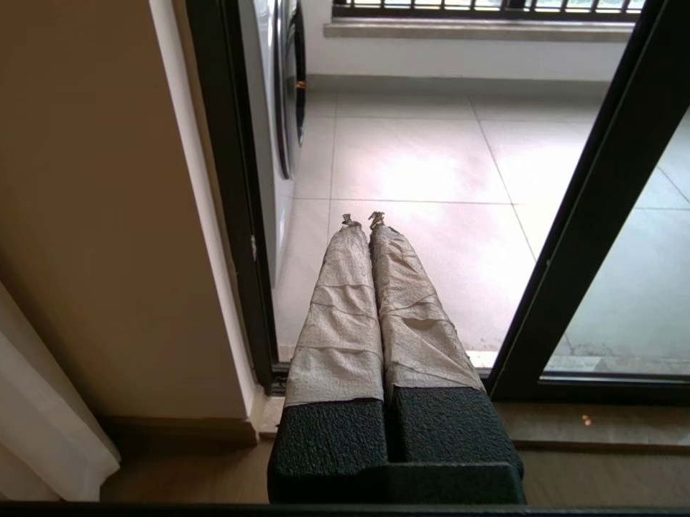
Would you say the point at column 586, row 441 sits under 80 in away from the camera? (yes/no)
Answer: yes
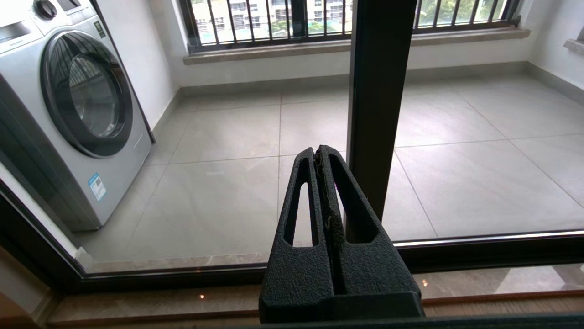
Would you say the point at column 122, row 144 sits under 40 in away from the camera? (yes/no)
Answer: no
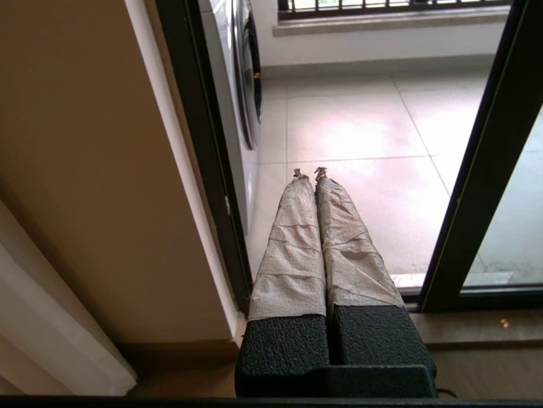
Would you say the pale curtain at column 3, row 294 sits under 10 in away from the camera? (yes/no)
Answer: no
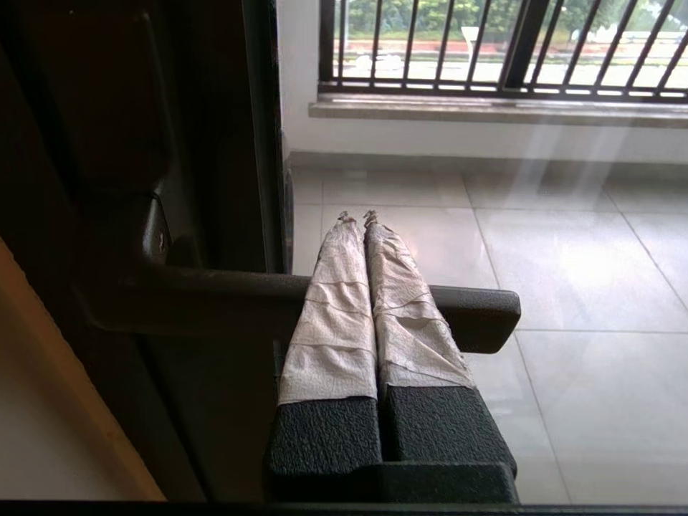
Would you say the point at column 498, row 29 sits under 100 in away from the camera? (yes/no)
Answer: yes
